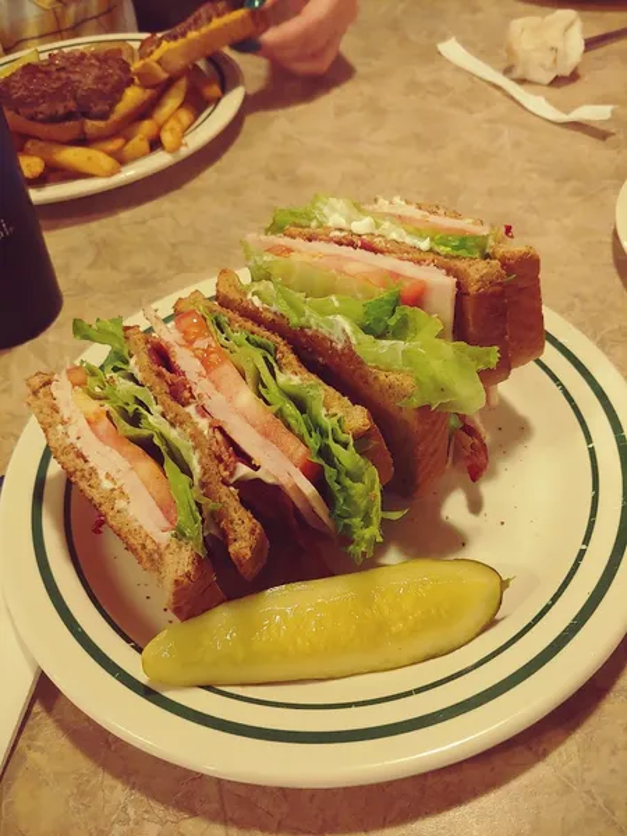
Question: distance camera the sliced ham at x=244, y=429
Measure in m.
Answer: 0.431

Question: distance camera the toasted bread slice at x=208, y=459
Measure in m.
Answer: 0.423

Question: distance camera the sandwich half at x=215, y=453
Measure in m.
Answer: 0.426

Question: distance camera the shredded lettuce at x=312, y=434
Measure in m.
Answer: 0.421

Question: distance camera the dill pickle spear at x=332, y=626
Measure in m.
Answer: 0.386

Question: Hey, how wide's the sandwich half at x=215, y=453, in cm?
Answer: 9.5

